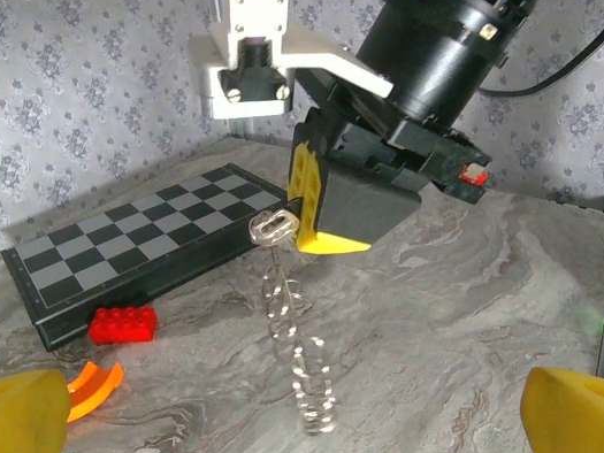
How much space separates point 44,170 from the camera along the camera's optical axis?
684 mm

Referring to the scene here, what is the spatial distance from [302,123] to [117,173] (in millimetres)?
651

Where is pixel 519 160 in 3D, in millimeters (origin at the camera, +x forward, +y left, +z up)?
(739, -352, 107)

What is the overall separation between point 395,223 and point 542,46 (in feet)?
1.859

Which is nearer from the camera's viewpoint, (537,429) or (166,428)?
(537,429)

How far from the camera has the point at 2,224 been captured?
2.135ft

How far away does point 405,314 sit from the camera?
0.486 meters

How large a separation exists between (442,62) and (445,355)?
32.4cm

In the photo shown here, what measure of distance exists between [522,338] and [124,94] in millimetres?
704

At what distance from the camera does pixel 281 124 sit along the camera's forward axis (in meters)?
0.976

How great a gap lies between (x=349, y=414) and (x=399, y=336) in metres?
0.106

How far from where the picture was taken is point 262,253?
595mm

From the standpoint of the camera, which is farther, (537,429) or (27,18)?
(27,18)

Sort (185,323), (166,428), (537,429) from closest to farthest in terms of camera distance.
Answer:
(537,429) < (166,428) < (185,323)

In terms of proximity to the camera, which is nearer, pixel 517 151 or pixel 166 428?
pixel 166 428

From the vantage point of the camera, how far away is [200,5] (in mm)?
864

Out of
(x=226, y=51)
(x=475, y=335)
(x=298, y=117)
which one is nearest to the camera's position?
(x=226, y=51)

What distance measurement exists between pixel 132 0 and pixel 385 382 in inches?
28.11

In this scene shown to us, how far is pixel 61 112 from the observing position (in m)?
0.686

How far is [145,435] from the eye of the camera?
38.0 centimetres

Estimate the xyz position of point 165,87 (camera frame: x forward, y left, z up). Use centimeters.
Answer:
(84.0, 25.8, 26.1)

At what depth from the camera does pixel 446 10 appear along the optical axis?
18.1 centimetres

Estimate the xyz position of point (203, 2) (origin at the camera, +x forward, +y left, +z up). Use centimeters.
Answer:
(86.6, 19.2, 43.5)
